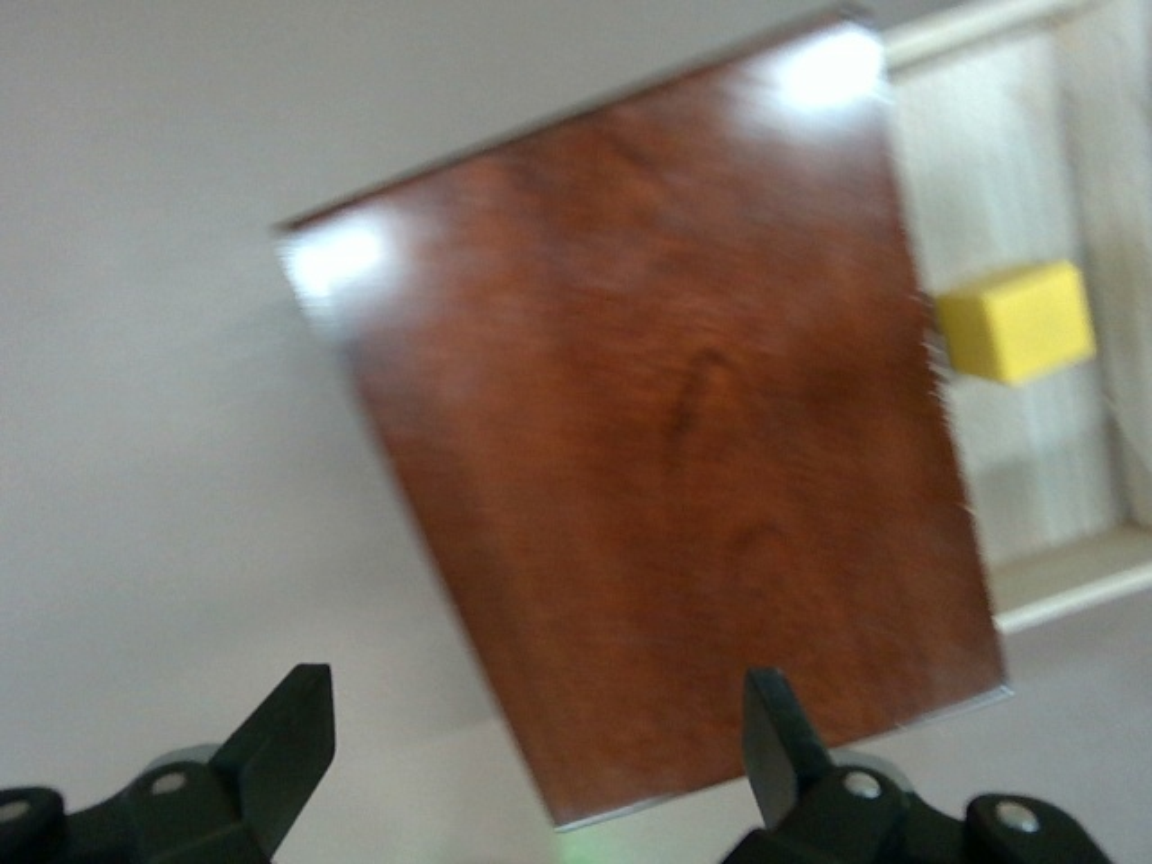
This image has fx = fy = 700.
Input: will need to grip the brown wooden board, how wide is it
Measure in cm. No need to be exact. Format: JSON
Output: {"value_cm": 25}
